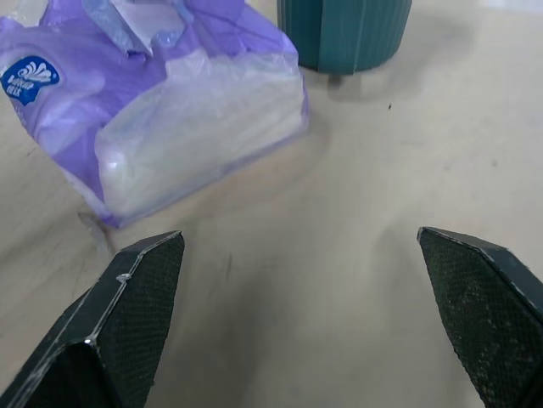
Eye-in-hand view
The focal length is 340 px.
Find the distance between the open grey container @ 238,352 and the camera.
not found
What is the direct line distance between the spot at 154,140 and the spot at 400,273?
3.5 inches
how far away is the spot at 231,196 from the camera in this shot
5.1 inches
Any pack in view?
yep
